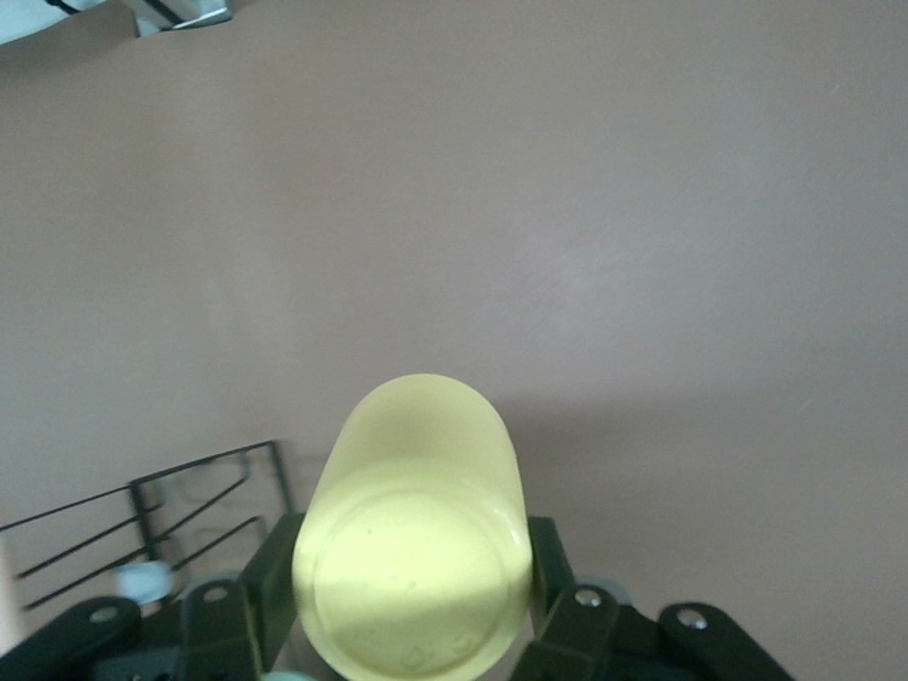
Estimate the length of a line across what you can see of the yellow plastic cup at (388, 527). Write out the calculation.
True span ≈ 5.3 cm
Opposite edges: (302, 527), (525, 527)
Apparent span = 525 - 302 = 223 px
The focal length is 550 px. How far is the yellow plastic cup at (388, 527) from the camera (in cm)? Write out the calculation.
Depth = focal length × true span / apparent span = 550 × 5.3 / 223 = 13.1 cm
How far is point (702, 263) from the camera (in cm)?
36.3
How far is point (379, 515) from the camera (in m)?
0.127
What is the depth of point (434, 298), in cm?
39.8
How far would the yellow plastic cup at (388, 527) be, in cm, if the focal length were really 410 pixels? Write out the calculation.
Depth = focal length × true span / apparent span = 410 × 5.3 / 223 = 9.7 cm
